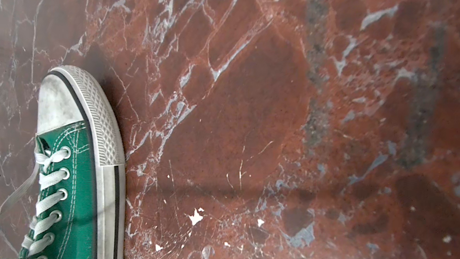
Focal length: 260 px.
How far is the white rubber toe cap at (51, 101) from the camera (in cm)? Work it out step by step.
True size ≈ 4.7 cm
Endpoints: (44, 78), (60, 127)
Size in pixels = √((60 - 44)² + (127 - 78)²) = 52 px
Depth = focal length · true size / size in pixels = 260 · 4.7 / 52 = 23.5 cm
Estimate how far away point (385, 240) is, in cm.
11.5
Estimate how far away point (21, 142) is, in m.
0.39
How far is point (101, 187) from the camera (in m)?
0.21
